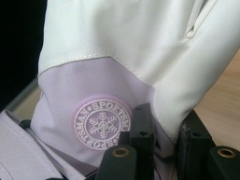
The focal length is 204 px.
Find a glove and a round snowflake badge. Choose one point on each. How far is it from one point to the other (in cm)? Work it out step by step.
Glove: pixel (131, 37), depth ≈ 8.7 cm
Round snowflake badge: pixel (102, 123), depth ≈ 9.3 cm
Offset in the image plane ≈ 4.0 cm
Depth offset = 9.3 - 8.7 = 0.6 cm
Distance = sqrt(offset in the image plane^2 + depth offset^2) = sqrt(4.0^2 + 0.6^2) = 4.0 cm
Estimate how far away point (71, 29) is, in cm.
8.5
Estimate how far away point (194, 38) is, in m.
0.082
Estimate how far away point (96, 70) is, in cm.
8.7
